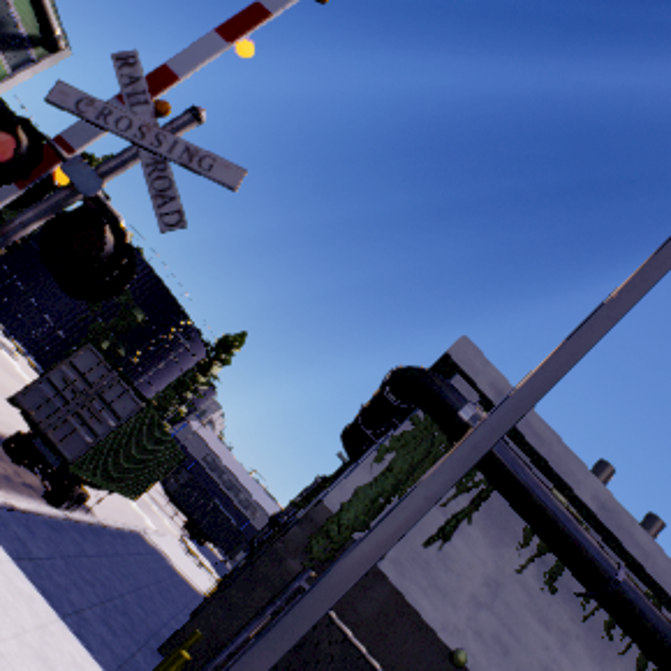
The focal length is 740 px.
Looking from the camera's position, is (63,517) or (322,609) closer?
(322,609)

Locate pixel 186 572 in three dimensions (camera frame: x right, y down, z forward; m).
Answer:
(-7.10, 11.82, 38.66)

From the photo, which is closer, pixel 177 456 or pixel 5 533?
pixel 5 533

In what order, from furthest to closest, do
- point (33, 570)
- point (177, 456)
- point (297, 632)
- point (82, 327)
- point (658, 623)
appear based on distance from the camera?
1. point (82, 327)
2. point (177, 456)
3. point (658, 623)
4. point (33, 570)
5. point (297, 632)

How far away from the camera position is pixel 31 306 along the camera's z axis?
65.5 m

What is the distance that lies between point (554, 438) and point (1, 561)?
13.1 meters

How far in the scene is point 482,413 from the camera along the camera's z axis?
1888 cm

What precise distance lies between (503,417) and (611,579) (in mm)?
15001

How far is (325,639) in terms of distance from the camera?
730 inches

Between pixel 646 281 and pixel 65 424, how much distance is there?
16.2m

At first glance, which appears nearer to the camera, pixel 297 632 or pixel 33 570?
pixel 297 632

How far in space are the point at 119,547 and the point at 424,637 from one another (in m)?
11.0

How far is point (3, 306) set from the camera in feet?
215

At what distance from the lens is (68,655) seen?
462 inches

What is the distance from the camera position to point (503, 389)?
1966 centimetres

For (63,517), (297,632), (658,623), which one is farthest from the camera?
(63,517)

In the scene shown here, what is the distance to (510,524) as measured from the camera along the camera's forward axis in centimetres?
1971

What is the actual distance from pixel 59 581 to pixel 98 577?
3.74m

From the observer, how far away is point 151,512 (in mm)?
53797

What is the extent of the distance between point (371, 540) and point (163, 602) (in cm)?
2111

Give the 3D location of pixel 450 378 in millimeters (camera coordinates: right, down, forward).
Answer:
(3420, 1208, 20960)

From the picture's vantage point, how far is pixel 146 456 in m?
24.3

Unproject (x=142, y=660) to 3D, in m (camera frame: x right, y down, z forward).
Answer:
(-3.72, 6.51, 15.67)
